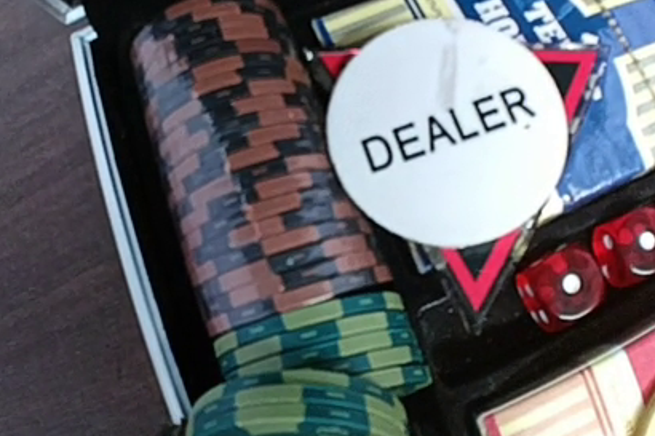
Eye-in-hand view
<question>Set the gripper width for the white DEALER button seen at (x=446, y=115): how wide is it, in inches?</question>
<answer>Roughly 1.8 inches</answer>
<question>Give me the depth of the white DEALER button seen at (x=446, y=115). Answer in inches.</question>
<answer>Roughly 3.9 inches</answer>
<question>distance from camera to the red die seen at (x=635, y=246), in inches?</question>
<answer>Roughly 4.1 inches</answer>
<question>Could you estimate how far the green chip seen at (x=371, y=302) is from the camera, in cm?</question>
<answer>Roughly 9.5 centimeters</answer>
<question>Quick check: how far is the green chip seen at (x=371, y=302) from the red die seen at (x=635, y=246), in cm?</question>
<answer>Roughly 6.5 centimeters</answer>
